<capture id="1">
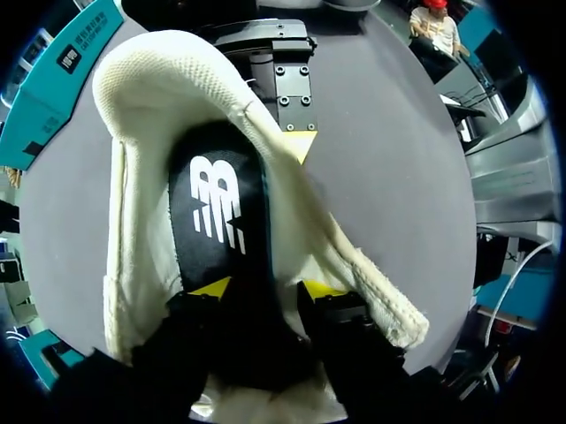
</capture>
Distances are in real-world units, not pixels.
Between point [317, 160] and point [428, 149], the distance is 150 millimetres.
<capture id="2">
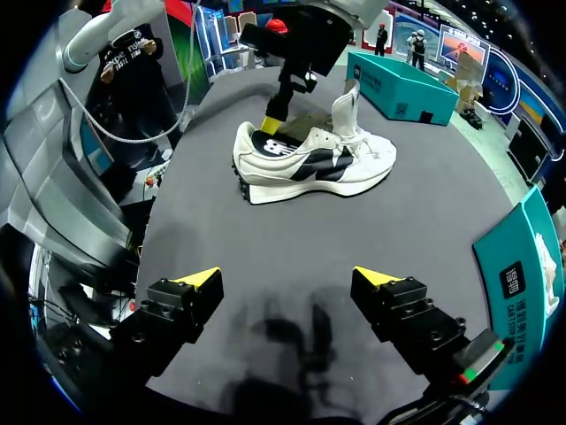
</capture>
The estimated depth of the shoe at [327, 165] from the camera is 262 millimetres.
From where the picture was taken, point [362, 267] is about 232 millimetres away.
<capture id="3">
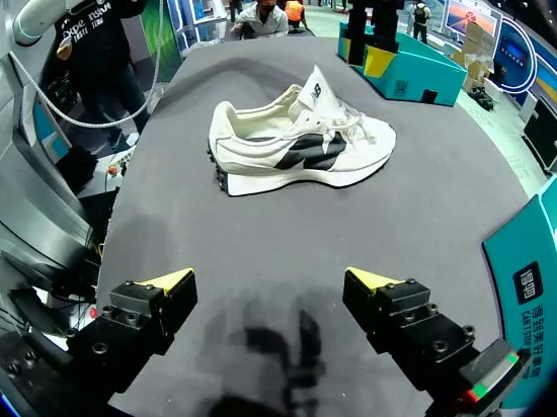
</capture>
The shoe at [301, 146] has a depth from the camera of 250 millimetres.
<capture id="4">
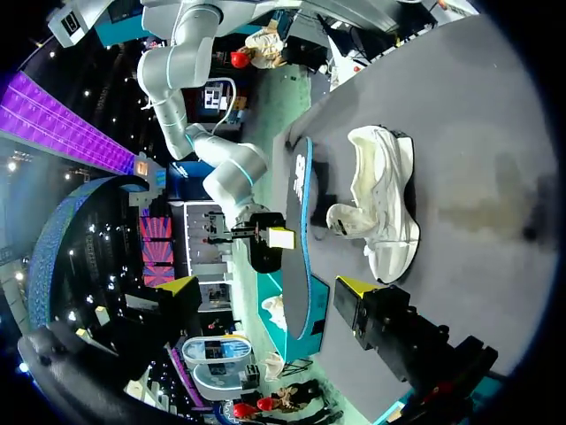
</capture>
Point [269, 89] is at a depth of 3272 millimetres.
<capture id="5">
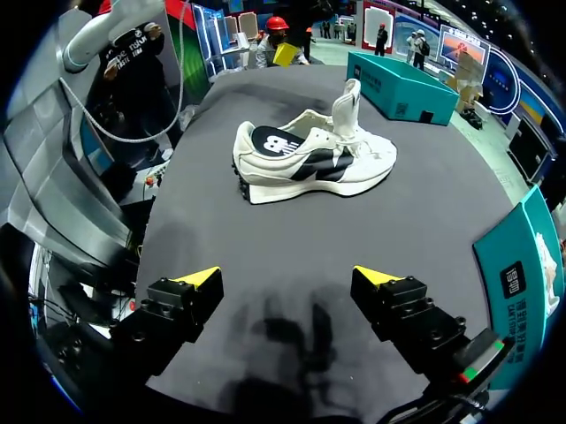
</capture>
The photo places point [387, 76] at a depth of 382 millimetres.
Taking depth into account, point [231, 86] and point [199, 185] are 594 millimetres apart.
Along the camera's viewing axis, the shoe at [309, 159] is 249 millimetres out.
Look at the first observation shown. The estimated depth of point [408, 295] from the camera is 143 millimetres.
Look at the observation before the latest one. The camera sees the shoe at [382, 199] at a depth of 252 millimetres.
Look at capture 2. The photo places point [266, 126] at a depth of 247 millimetres.
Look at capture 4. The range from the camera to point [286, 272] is 256 millimetres.
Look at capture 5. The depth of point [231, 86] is 678 millimetres.
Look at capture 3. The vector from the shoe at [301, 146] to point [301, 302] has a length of 181 millimetres.
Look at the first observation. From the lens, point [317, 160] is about 146 millimetres away.
